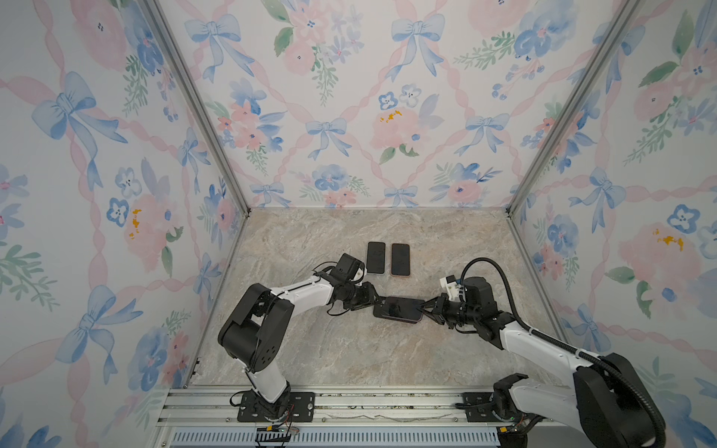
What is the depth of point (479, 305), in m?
0.688
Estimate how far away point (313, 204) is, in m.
1.248
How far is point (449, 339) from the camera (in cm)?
88.2
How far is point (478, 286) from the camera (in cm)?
68.6
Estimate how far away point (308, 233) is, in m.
1.150
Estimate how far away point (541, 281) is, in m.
1.073
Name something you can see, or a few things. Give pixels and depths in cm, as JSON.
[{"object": "black phone", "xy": [375, 256], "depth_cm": 107.1}]
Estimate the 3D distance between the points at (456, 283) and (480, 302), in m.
0.148
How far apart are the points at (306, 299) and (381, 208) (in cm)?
76.9
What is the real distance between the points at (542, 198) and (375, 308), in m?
0.770
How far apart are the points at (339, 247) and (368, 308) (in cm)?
28.4
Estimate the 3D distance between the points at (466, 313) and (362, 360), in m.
0.341
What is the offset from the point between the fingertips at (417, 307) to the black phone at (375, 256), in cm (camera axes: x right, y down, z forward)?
-11.7, -14.1, 22.3
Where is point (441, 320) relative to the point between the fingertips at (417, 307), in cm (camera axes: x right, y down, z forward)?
4.9, 1.4, -7.9
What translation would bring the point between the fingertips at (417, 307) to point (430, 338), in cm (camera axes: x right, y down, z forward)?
4.7, 10.7, 3.4
